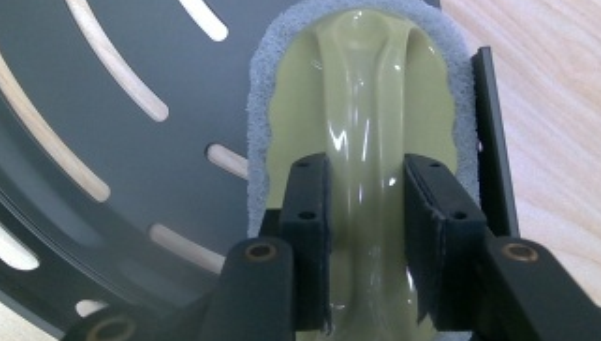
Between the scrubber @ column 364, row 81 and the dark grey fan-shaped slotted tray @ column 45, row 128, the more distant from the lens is the dark grey fan-shaped slotted tray.
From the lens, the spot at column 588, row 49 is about 6.4 in away.
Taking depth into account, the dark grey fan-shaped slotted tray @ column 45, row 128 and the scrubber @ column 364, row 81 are 5.4 in apart.
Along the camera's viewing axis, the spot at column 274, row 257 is 2.8 in out.
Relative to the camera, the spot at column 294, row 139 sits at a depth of 5.1 in.
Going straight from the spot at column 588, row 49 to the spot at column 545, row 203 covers 2.7 in.
